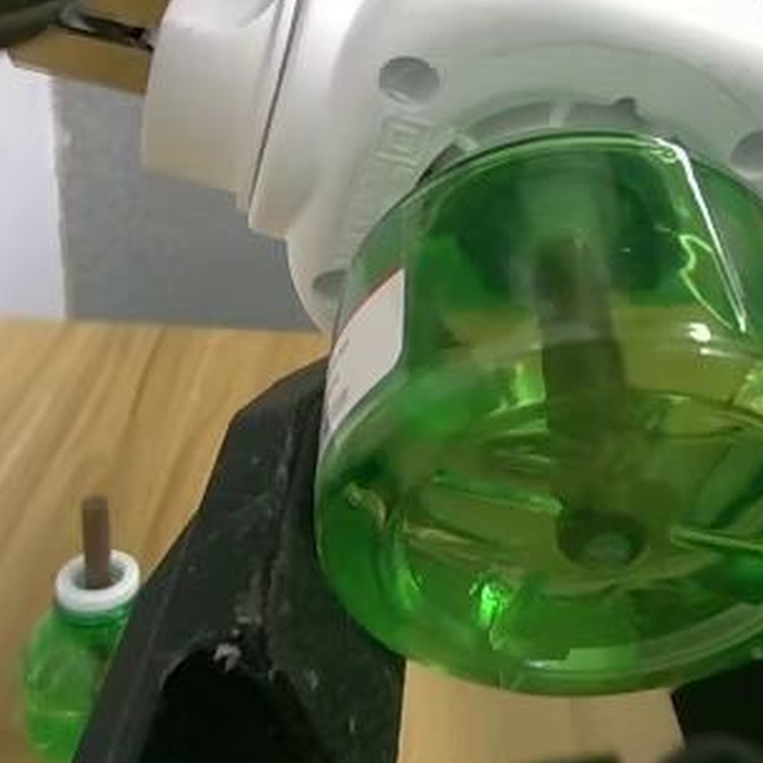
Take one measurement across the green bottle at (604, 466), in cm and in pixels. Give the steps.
Real span ≈ 4.7 cm
Edges: (604, 134), (604, 691)
Span in the image = 691 − 134 = 557 px
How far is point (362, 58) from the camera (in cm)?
8.6
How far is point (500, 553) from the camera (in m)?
0.07
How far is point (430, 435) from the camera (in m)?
0.07
